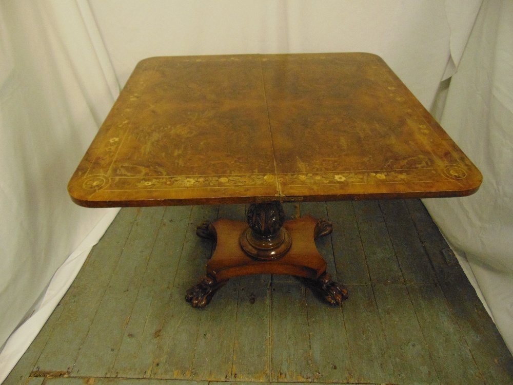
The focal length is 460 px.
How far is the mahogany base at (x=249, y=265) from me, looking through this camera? ~1.57 meters.
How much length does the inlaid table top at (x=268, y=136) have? ~0.95 meters.
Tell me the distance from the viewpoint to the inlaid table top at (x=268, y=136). ~1.25 meters.
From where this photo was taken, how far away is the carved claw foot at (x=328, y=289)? ~1.55 meters.
